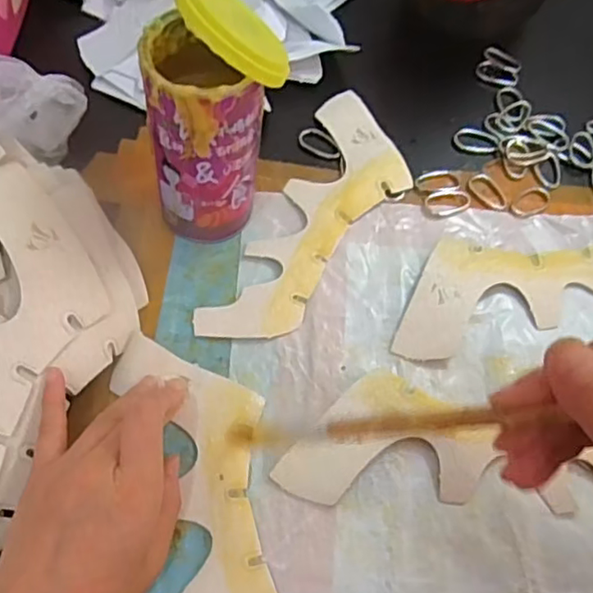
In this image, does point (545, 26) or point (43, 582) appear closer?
point (43, 582)

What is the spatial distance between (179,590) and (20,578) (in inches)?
3.23

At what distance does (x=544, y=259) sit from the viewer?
1.411 ft

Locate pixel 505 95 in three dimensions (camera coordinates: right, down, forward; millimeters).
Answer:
(160, -151, 516)

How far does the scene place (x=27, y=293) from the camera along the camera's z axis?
31.7 cm

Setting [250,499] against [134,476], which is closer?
[134,476]

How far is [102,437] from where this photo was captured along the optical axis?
11.31 inches

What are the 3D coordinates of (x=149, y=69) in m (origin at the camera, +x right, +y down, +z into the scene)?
(-0.076, -0.112, 0.318)

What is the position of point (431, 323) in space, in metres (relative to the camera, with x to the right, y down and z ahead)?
(0.083, 0.019, 0.386)

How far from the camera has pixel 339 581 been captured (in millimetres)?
304

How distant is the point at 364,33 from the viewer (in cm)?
59.9

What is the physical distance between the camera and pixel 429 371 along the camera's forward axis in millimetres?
377

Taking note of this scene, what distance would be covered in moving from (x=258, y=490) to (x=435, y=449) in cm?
10.6

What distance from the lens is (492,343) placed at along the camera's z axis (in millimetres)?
394

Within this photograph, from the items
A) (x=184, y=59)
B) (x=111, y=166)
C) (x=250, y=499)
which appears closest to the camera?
(x=250, y=499)

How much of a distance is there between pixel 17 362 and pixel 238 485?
13.9cm

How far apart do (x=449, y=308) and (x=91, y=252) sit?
222mm

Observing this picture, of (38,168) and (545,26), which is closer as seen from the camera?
(38,168)

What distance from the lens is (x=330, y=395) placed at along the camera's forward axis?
36.0 cm

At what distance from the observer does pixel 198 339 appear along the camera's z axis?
371 millimetres

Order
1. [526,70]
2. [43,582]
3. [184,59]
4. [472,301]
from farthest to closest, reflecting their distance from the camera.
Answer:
[526,70] > [472,301] > [184,59] > [43,582]

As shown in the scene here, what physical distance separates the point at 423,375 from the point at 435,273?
0.227 ft

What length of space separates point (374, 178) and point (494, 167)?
0.097 meters
